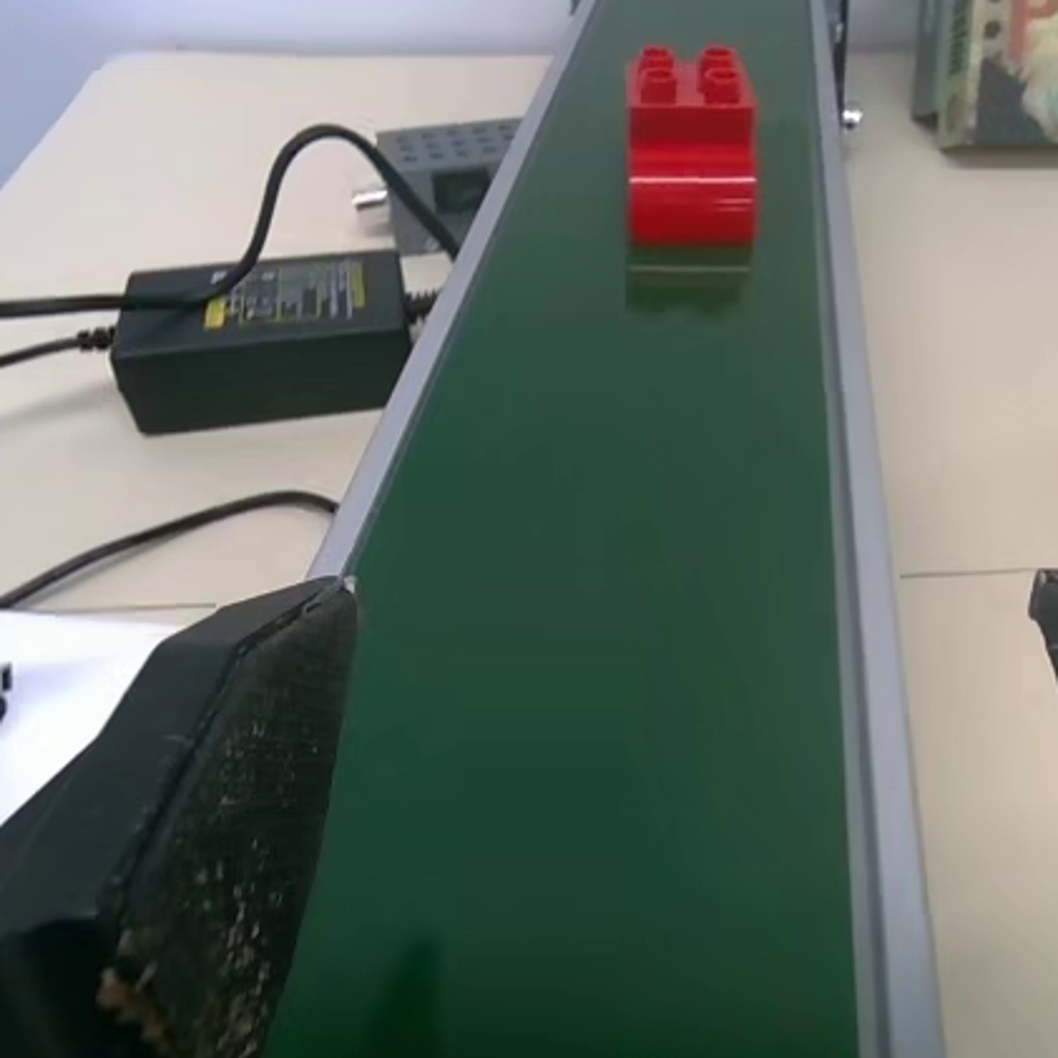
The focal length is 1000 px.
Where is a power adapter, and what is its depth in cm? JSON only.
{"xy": [307, 338], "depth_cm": 30.2}
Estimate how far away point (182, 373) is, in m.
0.30
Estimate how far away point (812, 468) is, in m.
0.19
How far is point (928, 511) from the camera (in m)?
0.29
